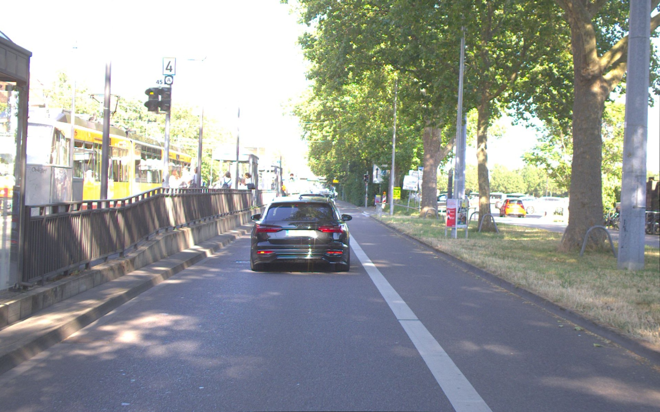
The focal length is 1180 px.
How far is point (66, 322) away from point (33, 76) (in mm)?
2637

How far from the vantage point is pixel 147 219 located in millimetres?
20742

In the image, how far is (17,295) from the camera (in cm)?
1210

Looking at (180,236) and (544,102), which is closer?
(180,236)

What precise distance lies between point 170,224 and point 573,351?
13.9 m

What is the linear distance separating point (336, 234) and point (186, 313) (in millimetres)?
7090

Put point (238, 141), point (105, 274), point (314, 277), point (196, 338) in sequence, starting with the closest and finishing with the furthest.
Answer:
point (196, 338) < point (105, 274) < point (314, 277) < point (238, 141)

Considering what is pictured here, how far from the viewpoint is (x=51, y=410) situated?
7.91m

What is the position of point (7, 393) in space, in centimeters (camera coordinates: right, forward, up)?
(-234, 862, -139)

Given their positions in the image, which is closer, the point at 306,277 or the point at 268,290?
the point at 268,290

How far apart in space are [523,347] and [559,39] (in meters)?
29.0

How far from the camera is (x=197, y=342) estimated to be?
37.7 ft

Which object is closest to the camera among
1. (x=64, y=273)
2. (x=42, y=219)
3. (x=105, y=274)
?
(x=42, y=219)

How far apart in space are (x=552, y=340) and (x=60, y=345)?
16.1 feet

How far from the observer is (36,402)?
8.18 meters

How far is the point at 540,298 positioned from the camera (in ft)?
53.4

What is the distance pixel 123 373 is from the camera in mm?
9479

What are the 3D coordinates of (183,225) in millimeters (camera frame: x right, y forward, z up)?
(-3225, 26229, -527)

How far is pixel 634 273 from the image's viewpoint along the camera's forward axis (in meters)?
21.4

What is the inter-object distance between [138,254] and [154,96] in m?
7.70

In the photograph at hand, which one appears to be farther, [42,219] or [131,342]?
[42,219]

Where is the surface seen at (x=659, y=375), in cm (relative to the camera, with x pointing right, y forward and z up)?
(276, 978, -144)

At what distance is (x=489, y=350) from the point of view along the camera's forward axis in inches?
439
